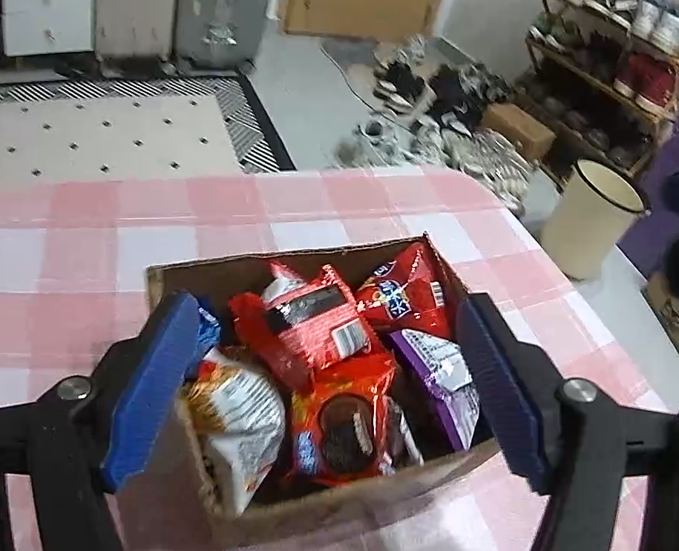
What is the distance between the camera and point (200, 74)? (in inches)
66.4
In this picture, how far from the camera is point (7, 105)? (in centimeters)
124.5
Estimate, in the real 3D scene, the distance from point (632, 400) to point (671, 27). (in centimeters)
151.0
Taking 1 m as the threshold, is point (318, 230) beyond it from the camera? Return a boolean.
False
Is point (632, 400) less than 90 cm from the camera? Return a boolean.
True
